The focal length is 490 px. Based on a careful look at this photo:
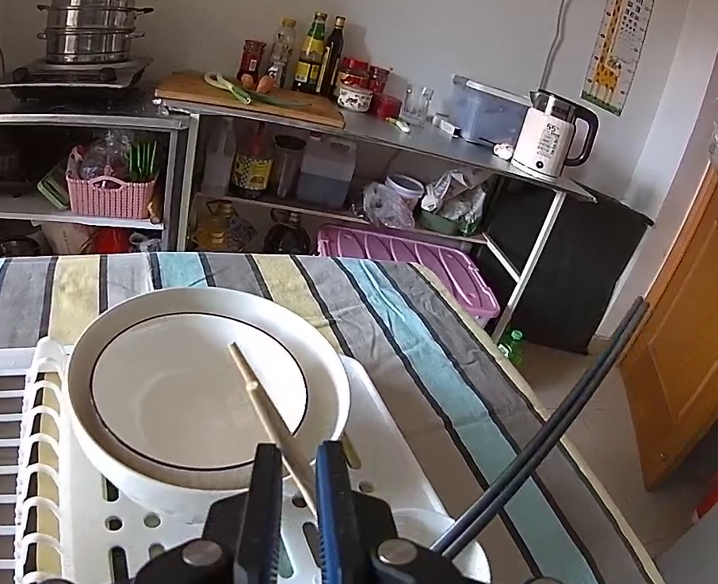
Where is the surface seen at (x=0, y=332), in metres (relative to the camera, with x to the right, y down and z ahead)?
(-0.287, 0.028, 0.315)

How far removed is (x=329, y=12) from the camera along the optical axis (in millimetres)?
1315

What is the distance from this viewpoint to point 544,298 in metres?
1.839

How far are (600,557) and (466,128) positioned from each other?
1.320 metres

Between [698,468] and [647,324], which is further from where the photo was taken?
[647,324]

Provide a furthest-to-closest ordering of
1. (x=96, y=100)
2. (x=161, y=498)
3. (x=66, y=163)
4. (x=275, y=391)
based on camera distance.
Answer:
1. (x=66, y=163)
2. (x=96, y=100)
3. (x=275, y=391)
4. (x=161, y=498)

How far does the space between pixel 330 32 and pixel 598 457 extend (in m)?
1.608

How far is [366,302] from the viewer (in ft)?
1.643

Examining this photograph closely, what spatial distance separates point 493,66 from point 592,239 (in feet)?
2.428

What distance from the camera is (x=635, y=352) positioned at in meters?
1.918

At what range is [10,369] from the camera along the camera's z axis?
284 mm

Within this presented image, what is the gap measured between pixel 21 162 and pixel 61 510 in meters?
1.163

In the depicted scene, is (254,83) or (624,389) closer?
(254,83)

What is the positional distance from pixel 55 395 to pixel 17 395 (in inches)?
1.31

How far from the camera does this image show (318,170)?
56.81 inches

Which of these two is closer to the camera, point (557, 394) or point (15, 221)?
point (15, 221)

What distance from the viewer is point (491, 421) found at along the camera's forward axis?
0.399 m

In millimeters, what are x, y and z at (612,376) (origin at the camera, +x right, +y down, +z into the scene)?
(1133, 346, 1926)

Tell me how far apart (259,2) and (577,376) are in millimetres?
1779

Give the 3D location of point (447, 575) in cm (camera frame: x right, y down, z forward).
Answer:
(1.6, 4.6, 7.1)

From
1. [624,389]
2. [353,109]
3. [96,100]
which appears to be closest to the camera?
[96,100]

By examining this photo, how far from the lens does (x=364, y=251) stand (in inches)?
58.15

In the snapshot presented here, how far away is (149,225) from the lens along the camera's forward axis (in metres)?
1.090
